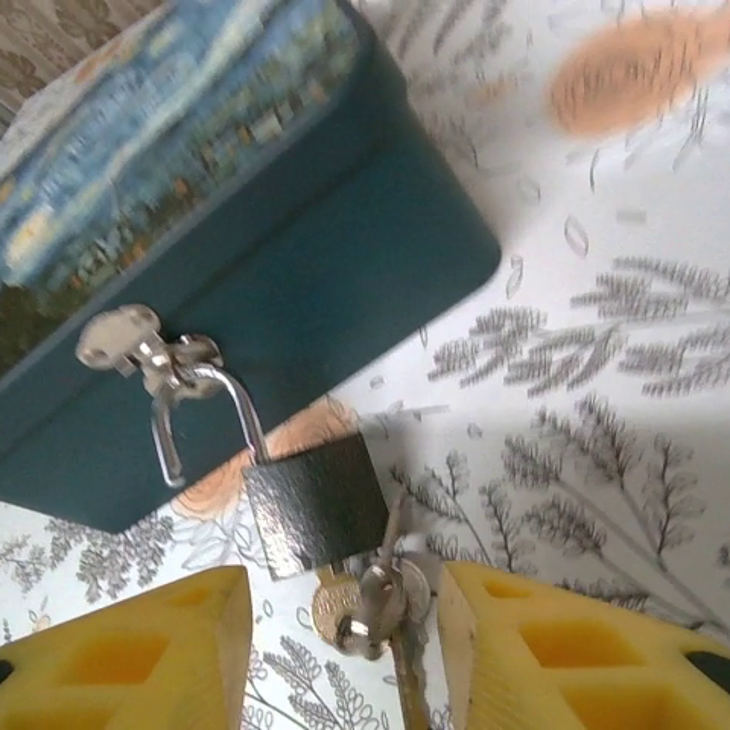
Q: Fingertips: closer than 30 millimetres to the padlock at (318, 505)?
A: No
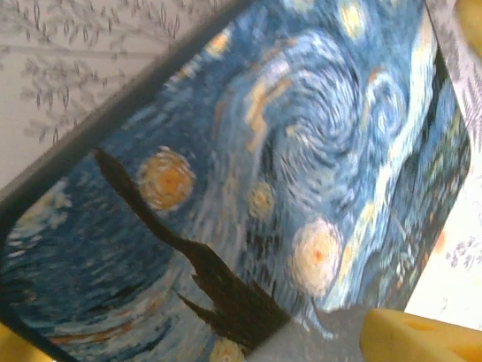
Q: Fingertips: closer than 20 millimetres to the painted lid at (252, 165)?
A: No
